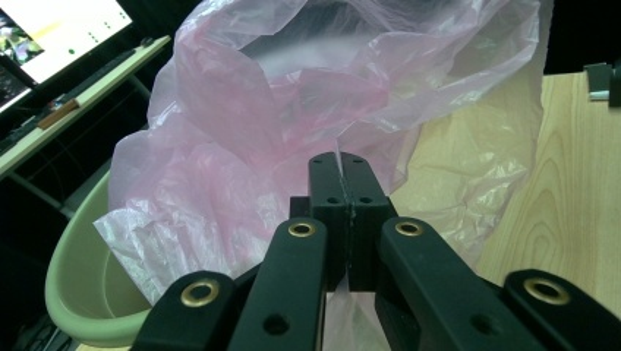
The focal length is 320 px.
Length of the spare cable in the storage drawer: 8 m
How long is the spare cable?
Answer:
The spare cable is 8 m long.
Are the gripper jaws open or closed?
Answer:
closed, pinching the plastic
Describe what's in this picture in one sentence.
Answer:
A black gripper holds a thin, translucent pink plastic bag beside a pale green bin and a light wooden surface, with a lit screen in the background.
How far away from the viewer does the lit screen @ (51,29) sit?
Answer:
Around 1.52 m.
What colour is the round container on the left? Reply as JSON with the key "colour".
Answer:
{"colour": "green"}
distance camera pixel (122,78)
Answer:
About 1.45 m from the camera.
Quick one: depth of pixel (153,44)?
Answer:
1.59 m, roughly.
how far away is pixel (359,290) from the camera in this shot
Answer:
I'd estimate 0.09 m.
